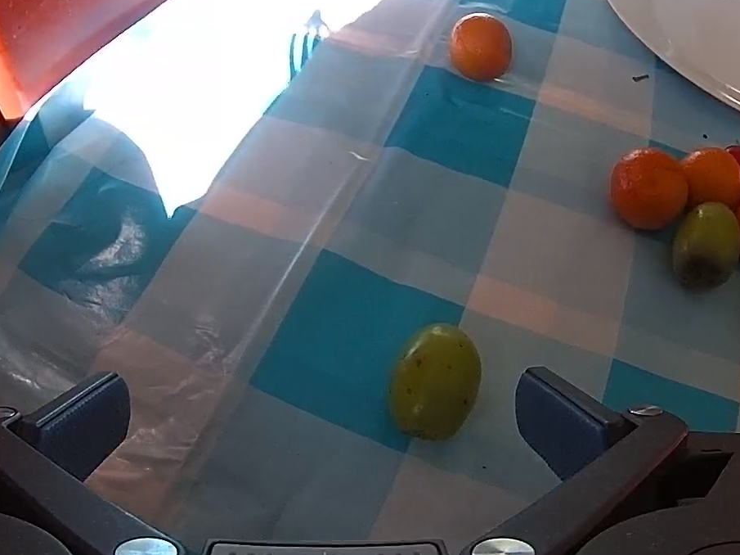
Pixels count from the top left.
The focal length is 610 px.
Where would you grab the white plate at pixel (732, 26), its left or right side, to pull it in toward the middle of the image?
Left.
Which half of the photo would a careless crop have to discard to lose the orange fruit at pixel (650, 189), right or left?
Right.
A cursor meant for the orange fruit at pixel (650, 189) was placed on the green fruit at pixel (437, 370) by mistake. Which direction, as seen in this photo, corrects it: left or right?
Right.
